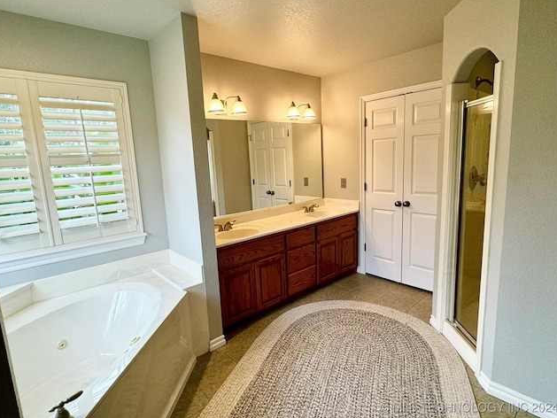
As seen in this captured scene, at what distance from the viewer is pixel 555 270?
1549 millimetres

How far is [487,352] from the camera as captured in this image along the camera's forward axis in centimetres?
186

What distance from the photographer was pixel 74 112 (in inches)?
83.9

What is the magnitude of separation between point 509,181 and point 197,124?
1.95 metres

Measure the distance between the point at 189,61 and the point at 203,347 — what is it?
2.11 m

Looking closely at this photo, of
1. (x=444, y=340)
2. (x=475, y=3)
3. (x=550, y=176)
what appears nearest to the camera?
(x=550, y=176)

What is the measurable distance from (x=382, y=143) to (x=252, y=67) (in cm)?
161

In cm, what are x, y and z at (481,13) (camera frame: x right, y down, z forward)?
(121, -117, 177)

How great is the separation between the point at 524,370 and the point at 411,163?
1.97m

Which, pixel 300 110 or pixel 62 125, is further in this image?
pixel 300 110

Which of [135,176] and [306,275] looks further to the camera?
[306,275]

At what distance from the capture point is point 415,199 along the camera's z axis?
3127 mm

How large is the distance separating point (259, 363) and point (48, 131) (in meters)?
2.21

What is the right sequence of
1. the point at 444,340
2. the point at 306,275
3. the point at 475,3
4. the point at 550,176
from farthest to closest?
the point at 306,275 > the point at 444,340 > the point at 475,3 > the point at 550,176

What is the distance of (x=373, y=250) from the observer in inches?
142

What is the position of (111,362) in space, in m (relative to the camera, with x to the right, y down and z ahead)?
(-1.12, 1.03, 1.99)

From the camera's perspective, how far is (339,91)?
3.59 m

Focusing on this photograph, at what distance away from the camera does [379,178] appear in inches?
133

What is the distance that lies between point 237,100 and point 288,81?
0.86m

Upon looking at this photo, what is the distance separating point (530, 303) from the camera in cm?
164

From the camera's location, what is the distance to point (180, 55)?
205 centimetres

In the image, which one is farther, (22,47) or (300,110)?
(300,110)

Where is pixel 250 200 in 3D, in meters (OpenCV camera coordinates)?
(-0.31, -0.09, 3.20)
